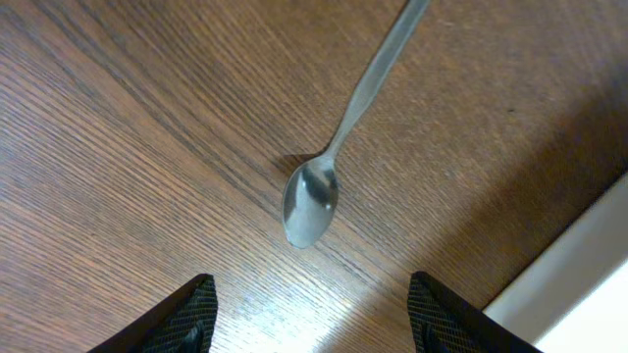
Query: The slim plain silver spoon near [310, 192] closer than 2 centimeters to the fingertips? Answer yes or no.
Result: No.
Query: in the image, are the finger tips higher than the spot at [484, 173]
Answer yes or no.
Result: No.
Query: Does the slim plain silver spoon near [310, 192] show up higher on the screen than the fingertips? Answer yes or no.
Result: Yes.
